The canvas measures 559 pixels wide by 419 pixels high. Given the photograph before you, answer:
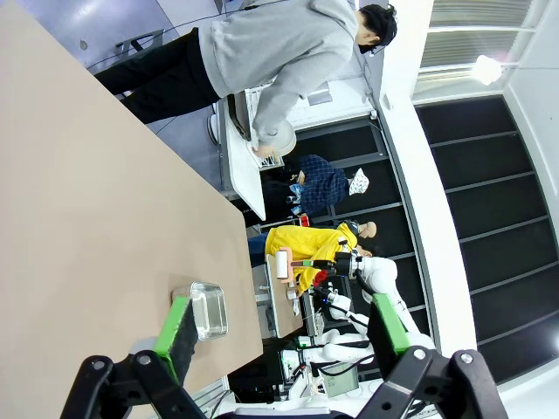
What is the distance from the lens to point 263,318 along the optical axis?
82.64 inches

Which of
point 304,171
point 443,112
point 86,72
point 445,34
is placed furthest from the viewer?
point 443,112

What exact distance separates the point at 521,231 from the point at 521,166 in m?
1.138

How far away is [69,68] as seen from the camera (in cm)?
41.0

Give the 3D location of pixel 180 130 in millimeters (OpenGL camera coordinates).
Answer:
(-939, 801, -2868)

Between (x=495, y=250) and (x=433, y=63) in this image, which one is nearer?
(x=495, y=250)

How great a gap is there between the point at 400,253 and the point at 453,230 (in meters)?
0.925

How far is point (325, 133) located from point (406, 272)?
9.564ft

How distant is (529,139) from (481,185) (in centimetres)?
128.8

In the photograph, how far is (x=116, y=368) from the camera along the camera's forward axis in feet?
0.320

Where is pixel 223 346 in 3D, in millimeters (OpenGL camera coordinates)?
(-153, -366, -817)

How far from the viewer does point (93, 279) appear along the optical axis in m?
0.412

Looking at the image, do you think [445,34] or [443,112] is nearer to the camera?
[445,34]

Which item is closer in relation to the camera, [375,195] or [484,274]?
[484,274]

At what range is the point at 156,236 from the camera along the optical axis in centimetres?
63.0

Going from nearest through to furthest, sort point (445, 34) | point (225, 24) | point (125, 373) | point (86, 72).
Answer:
1. point (125, 373)
2. point (86, 72)
3. point (225, 24)
4. point (445, 34)

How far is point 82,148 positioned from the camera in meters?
0.437

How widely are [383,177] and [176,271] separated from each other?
4985mm

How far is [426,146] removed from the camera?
4706 mm

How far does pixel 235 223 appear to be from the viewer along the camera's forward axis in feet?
3.948

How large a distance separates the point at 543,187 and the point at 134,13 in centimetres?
598.1

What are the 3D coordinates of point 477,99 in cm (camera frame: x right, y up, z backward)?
(361.3, 209.8, -472.5)

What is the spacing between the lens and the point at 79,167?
42.5 cm
